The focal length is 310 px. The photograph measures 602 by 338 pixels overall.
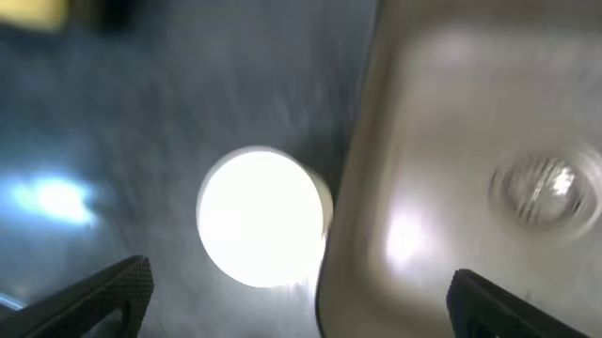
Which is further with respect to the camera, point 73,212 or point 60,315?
point 73,212

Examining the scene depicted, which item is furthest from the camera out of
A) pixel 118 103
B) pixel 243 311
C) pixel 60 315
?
pixel 118 103

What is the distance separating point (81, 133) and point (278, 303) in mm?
277

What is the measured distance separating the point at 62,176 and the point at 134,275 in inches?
13.13

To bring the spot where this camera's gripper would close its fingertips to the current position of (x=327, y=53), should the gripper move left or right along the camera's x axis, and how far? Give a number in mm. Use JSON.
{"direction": "right", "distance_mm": 23}

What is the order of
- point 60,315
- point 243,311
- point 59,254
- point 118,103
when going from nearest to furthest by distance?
1. point 60,315
2. point 243,311
3. point 118,103
4. point 59,254

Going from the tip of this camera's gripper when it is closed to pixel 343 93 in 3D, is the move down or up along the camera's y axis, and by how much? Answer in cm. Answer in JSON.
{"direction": "up", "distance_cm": 9.6}

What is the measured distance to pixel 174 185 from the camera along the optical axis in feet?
0.995

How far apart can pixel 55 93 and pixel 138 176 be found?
144 millimetres

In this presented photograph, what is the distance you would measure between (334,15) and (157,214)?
9.86 inches

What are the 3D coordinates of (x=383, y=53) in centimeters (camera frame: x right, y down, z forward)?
(6.9, -9.9, 25.4)

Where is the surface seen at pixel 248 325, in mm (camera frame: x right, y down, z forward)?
(-47, 141, 281)

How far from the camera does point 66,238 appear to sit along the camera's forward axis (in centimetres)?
34.1

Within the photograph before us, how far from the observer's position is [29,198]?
13.90 inches

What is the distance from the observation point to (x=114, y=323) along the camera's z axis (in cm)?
8.0

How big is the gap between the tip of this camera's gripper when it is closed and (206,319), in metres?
0.241

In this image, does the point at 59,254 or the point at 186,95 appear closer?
the point at 186,95

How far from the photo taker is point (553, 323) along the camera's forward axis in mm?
64

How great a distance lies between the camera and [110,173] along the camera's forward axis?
1.063 feet

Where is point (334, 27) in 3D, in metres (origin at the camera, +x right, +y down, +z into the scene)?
(0.029, -0.121, 0.257)

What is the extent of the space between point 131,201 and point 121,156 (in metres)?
0.048

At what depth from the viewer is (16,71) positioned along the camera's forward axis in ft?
1.159

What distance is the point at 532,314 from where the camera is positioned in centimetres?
6.8

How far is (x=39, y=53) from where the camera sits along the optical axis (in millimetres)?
343

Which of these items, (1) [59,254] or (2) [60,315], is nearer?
(2) [60,315]

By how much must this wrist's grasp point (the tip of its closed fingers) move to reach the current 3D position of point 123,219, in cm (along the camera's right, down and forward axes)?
(-18.4, 1.9, 22.1)

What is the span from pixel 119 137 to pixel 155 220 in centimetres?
9.5
